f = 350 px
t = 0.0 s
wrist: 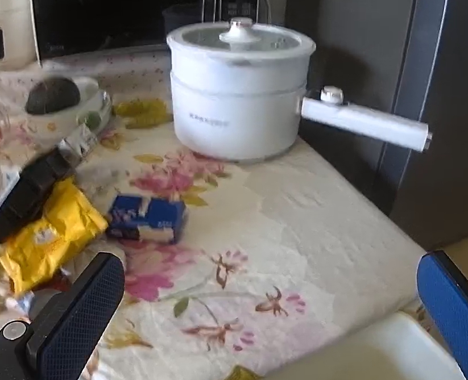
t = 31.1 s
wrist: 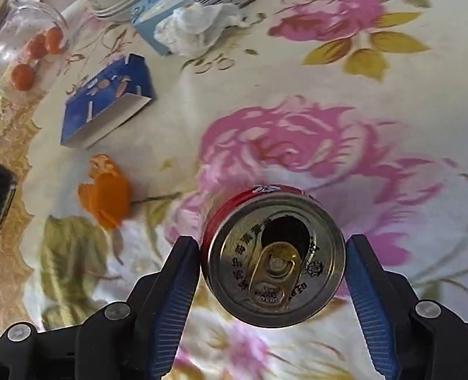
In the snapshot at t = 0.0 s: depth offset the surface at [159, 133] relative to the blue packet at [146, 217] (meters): 0.203
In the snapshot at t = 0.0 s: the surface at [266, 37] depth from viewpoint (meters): 0.519
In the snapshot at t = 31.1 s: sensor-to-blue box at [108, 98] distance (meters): 0.291
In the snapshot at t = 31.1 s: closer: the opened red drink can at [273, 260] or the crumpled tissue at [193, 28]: opened red drink can
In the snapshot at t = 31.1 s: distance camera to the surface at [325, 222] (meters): 0.115
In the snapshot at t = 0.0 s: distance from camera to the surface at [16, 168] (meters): 0.393
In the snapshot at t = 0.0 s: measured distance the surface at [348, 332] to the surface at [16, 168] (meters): 0.434
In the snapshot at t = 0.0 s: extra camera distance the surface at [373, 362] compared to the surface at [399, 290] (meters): 0.081
